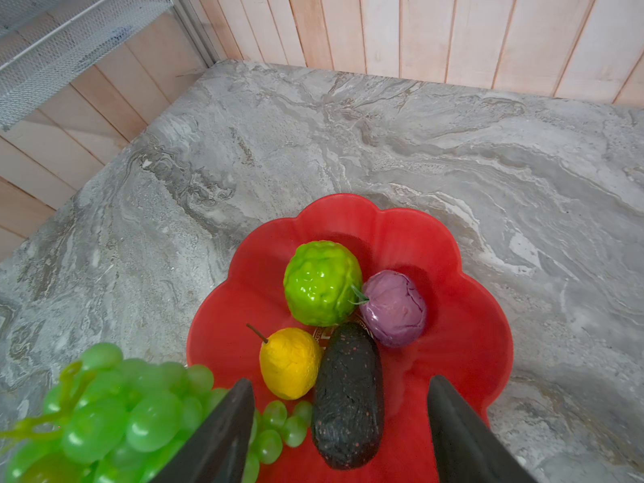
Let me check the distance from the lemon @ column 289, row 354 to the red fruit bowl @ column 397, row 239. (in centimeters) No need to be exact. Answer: Estimated: 13 cm.
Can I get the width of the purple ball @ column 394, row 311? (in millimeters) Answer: Roughly 47 mm.
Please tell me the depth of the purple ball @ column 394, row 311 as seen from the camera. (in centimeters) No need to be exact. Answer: Depth: 20 cm.
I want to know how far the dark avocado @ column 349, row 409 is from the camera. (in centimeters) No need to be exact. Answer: 18 cm or so.
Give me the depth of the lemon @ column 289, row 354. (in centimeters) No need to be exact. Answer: 21 cm, roughly.
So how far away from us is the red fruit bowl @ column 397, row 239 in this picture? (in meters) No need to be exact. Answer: Roughly 0.26 m from the viewpoint.
